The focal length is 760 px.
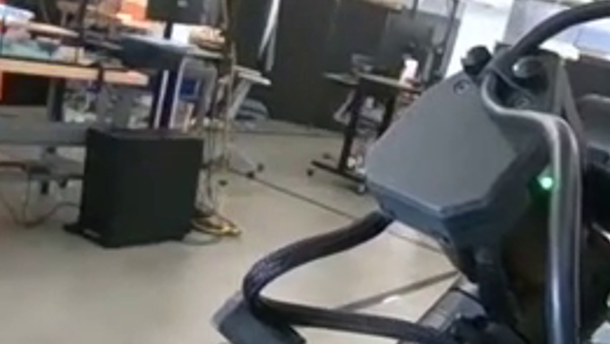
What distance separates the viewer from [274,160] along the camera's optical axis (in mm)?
6311

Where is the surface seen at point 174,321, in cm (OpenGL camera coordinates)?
(-55.7, -63.9, -318.4)

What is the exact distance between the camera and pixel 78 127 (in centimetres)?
401.3

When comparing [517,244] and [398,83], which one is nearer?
[517,244]

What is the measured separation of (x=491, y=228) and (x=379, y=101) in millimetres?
5567

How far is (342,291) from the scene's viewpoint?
4048 millimetres

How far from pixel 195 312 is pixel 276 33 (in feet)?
9.77

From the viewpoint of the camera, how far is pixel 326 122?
577.6 centimetres

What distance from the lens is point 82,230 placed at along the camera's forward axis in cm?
399.4

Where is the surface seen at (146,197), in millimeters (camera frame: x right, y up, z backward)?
(-839, -143, -4032)

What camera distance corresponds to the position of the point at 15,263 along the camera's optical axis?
11.215 ft

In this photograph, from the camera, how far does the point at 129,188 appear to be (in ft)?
12.90

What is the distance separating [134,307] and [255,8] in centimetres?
307.7

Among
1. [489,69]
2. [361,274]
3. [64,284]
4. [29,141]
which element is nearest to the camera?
[489,69]

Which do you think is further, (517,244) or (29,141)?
(29,141)

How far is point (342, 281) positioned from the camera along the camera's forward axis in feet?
13.91

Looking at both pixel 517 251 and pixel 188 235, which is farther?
pixel 188 235

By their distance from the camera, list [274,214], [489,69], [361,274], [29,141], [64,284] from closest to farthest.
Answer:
[489,69] → [64,284] → [29,141] → [361,274] → [274,214]

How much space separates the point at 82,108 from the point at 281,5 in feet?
7.13

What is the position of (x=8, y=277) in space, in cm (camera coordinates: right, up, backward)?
(-127.3, -45.3, -322.4)

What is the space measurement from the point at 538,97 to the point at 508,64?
0.02m

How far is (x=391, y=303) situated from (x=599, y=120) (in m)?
3.83

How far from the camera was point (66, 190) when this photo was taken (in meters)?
4.33
